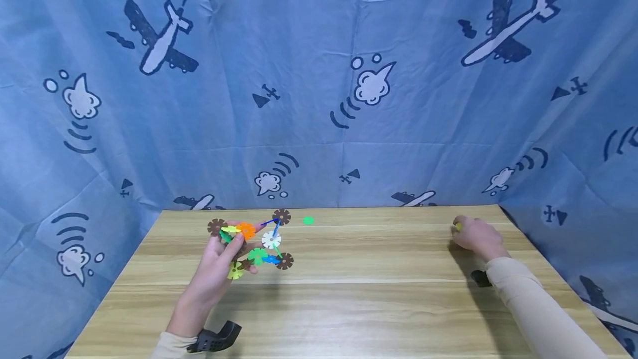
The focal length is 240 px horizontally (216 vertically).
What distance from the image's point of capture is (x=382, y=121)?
0.55 meters

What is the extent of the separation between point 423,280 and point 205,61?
26.53 inches

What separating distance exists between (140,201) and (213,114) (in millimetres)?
396

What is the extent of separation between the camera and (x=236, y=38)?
1.395 ft

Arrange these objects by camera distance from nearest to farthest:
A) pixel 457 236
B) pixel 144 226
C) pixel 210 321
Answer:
pixel 210 321
pixel 457 236
pixel 144 226

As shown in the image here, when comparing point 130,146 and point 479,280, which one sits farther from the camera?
point 130,146

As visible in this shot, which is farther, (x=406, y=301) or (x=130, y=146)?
(x=130, y=146)

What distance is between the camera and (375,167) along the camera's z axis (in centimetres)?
62.7

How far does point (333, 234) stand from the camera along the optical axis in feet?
2.08

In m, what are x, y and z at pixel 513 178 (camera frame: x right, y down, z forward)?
(0.527, -0.002, 0.671)

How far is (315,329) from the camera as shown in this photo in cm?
46.2

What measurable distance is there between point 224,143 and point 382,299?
0.52m

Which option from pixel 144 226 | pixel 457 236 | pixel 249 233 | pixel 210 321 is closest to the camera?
pixel 249 233

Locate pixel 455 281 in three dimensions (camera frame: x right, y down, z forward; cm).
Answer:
(29.8, 24.7, 53.5)

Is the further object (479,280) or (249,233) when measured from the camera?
(479,280)

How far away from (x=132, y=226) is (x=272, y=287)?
17.53 inches

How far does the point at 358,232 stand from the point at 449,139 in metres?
0.33

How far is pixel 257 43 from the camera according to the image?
0.43 metres

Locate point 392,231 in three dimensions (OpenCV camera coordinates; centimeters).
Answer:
(19.5, 15.1, 64.1)

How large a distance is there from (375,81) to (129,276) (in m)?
0.72

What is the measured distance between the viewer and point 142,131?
1.762ft

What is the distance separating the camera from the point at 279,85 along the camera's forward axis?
0.48 metres

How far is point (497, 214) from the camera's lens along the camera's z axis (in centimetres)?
68.8
